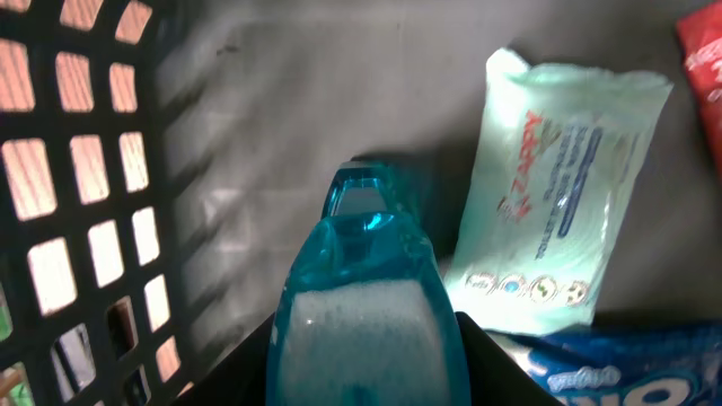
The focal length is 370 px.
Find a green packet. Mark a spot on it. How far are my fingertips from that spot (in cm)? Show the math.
Where the fingertips would meet: at (359, 333), depth ≈ 9.5 cm
Green packet: at (570, 114), depth ≈ 14.8 cm
Ahead = object depth - fingertip depth = 14.8 - 9.5 = 5.3 cm
Right of the fingertips ≈ 8.5 cm
Down from the fingertips ≈ -7.0 cm
Straight-line distance = √(ahead² + right² + down²) = √(5.3² + 8.5² + (-7.0)²) = 12.2 cm
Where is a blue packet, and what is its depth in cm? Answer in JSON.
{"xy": [598, 368], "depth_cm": 17.4}
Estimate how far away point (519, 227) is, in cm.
16.1
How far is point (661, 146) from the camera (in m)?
0.173
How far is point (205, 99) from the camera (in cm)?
18.1
